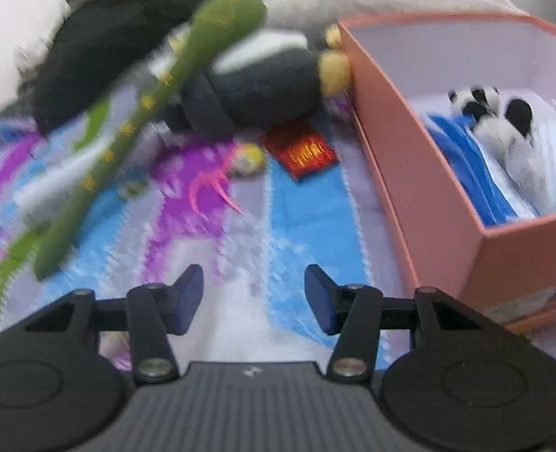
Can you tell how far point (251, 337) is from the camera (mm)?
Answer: About 221 mm from the camera.
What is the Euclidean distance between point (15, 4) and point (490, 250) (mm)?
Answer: Looks like 2286 mm.
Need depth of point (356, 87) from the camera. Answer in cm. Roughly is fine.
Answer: It's about 31 cm away.
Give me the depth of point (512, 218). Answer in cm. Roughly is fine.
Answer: Depth: 19 cm.
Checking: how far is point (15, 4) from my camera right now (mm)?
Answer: About 1134 mm from the camera.
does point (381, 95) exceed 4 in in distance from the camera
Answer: yep
